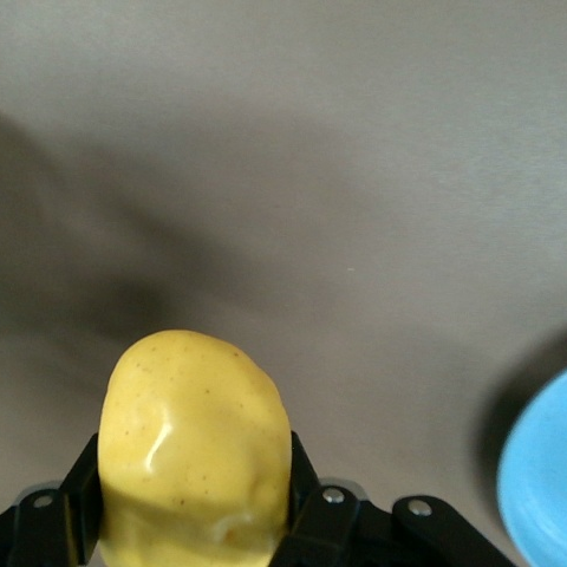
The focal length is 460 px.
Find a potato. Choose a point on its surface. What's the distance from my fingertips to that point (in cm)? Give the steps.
Where the fingertips would meet: at (196, 451), depth ≈ 16.4 cm
Potato: at (195, 437), depth ≈ 12.3 cm
Ahead = object depth − fingertip depth = 12.3 − 16.4 = -4.1 cm
Right of the fingertips ≈ 0.3 cm
Down from the fingertips ≈ -1.9 cm
Straight-line distance = √(ahead² + right² + down²) = √((-4.1)² + 0.3² + (-1.9)²) = 4.5 cm
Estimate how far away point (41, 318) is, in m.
0.34
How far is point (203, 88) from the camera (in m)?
0.27
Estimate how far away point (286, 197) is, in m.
0.27
